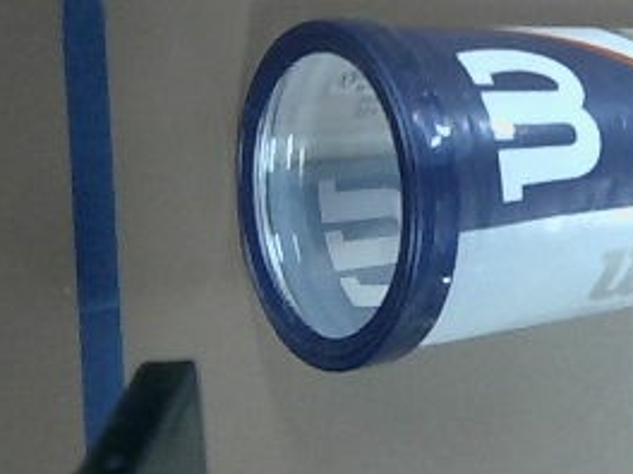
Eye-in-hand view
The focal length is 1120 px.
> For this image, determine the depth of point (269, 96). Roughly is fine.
23 cm, roughly.
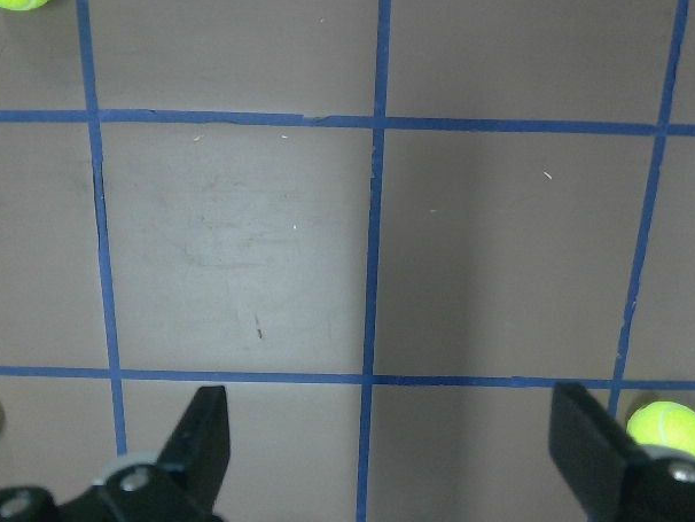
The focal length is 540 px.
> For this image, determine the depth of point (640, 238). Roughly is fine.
48 cm, roughly.
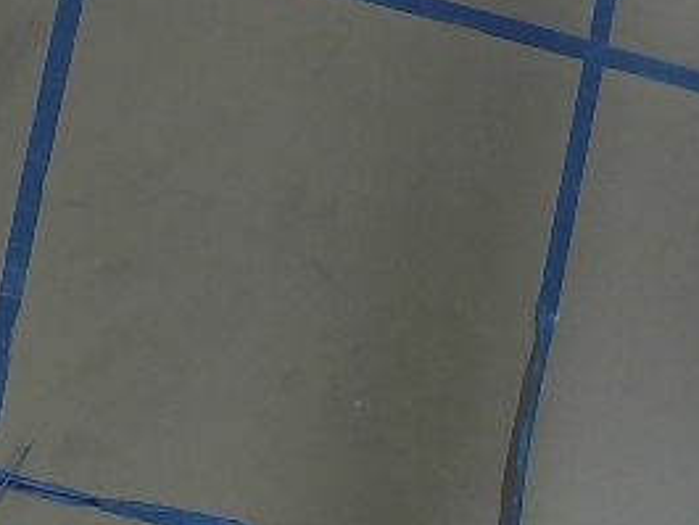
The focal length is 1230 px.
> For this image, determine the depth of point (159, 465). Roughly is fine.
51 cm, roughly.
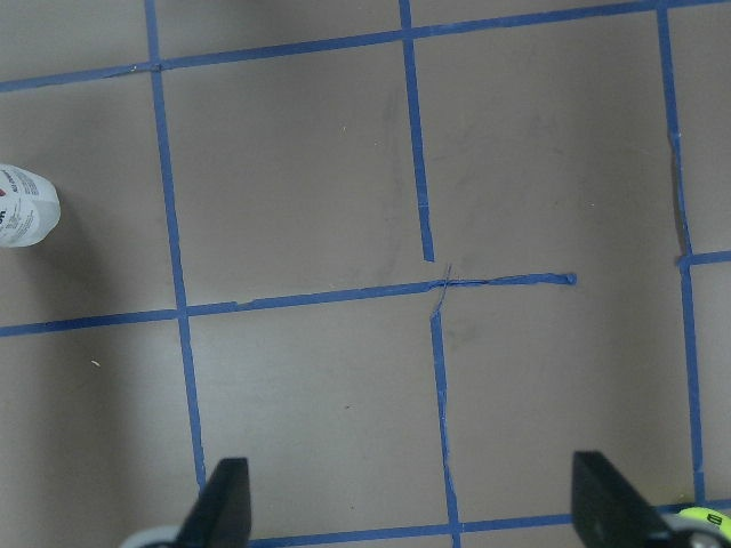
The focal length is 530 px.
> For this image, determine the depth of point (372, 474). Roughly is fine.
52 cm, roughly.
